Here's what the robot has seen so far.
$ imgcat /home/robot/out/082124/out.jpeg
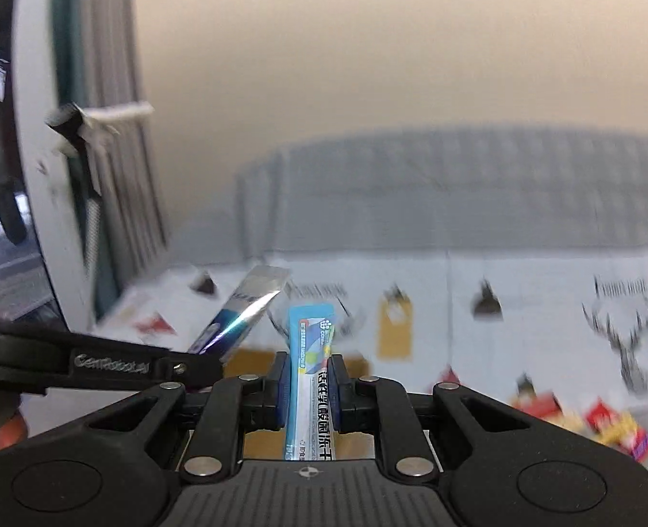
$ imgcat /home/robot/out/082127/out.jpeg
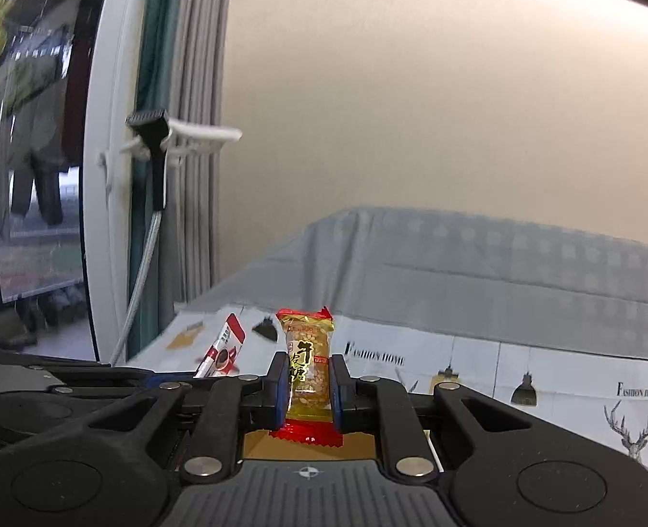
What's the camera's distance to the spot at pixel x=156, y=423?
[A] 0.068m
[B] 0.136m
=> A
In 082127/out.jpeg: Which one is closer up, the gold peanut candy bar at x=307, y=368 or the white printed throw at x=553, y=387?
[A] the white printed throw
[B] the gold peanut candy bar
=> B
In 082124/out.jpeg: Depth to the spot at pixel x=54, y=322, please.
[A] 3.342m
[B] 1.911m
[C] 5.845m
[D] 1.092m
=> B
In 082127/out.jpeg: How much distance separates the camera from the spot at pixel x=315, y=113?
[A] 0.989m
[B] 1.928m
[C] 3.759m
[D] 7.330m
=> A
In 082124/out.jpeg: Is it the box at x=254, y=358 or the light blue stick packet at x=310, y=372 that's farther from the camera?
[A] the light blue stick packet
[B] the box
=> B
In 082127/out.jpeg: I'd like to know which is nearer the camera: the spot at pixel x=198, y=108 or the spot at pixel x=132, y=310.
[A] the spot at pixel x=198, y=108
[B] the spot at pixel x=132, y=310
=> B
